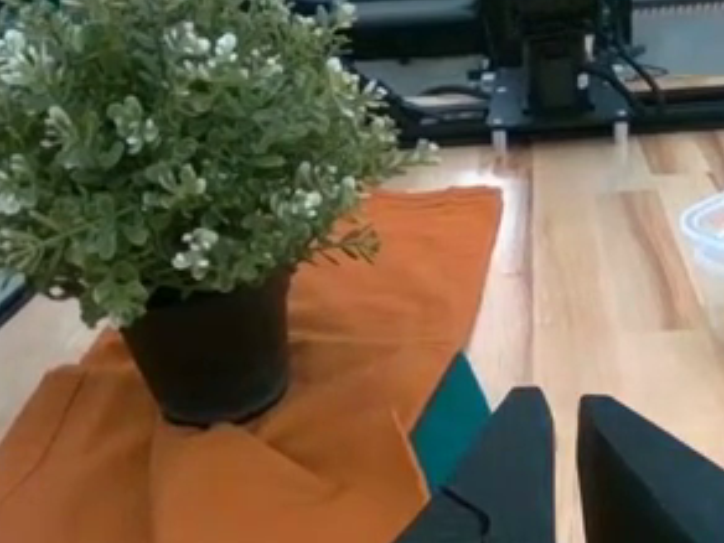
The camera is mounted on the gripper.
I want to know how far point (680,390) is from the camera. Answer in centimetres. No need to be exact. 36 centimetres
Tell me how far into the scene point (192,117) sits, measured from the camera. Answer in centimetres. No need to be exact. 30 centimetres
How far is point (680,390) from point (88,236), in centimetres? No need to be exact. 26 centimetres
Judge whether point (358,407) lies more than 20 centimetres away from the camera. yes
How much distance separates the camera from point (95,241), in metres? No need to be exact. 0.28 metres
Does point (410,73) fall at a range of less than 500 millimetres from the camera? no
